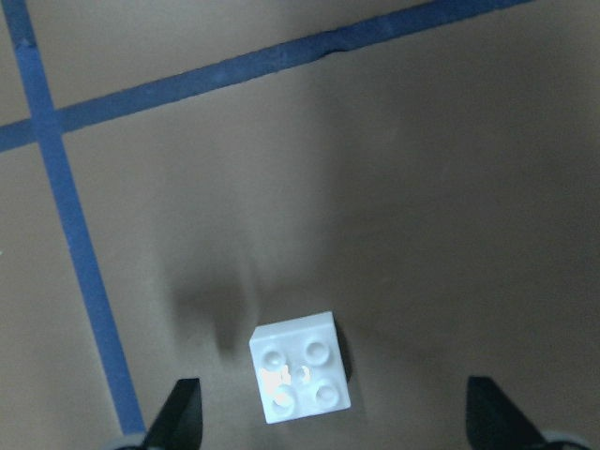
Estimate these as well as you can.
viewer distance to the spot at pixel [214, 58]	0.17 metres
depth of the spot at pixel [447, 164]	0.17 metres
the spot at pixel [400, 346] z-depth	0.17 metres
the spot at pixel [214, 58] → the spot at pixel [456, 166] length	0.10 metres
